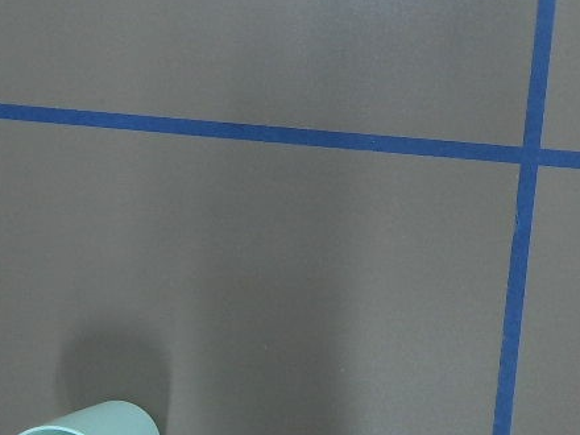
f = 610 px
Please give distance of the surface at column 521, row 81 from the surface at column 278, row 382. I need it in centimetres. about 23.4 centimetres
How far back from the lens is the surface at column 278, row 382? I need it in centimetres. about 37.8 centimetres
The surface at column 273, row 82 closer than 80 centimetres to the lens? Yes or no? yes
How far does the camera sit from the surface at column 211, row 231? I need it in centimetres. about 38.4 centimetres
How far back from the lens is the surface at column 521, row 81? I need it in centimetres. about 36.1 centimetres
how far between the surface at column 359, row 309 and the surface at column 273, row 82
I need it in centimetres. about 15.0 centimetres
